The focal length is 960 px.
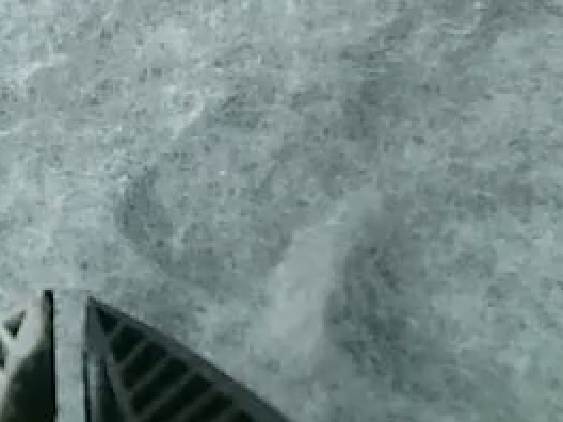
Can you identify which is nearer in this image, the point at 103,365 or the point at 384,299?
the point at 103,365

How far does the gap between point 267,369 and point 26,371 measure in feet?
0.157

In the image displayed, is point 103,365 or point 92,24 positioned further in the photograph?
point 92,24

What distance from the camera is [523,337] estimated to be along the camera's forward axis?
0.515ft

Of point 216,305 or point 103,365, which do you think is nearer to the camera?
point 103,365

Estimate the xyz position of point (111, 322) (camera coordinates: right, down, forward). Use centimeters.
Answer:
(-2.3, 1.5, 12.7)

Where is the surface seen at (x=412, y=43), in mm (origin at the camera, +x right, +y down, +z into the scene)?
(23, -29, 173)

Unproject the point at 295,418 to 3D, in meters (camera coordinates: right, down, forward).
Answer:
(0.002, 0.032, 0.148)

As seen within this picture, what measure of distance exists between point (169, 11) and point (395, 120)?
0.145 ft

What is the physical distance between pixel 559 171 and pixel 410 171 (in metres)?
0.025

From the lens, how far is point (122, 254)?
15.4 cm

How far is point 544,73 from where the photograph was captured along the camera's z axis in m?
0.173

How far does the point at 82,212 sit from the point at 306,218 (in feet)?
0.121

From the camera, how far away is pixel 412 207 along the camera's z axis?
6.40 inches

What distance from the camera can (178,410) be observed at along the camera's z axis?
10.9cm

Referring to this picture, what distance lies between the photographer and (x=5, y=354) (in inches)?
4.56

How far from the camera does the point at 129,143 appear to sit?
0.528 ft

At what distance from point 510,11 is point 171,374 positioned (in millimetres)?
98

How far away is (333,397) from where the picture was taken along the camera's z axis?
0.494ft

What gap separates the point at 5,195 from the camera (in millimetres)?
156

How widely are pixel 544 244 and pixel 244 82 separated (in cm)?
5.6
